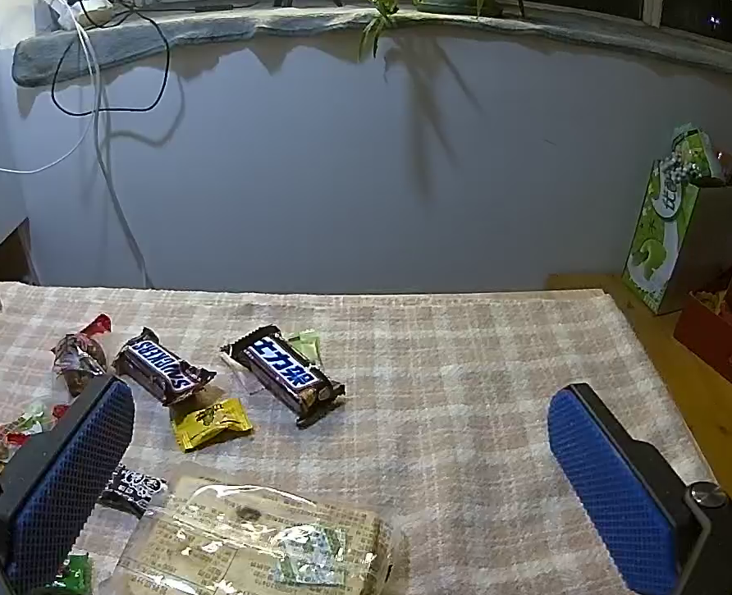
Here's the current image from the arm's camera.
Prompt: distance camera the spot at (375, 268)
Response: 86.3 centimeters

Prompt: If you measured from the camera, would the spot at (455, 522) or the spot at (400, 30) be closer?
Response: the spot at (455, 522)

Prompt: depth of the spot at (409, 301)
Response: 41.4 centimeters

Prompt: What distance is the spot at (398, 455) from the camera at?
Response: 28.8 centimeters

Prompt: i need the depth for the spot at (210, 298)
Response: 40.7 centimeters

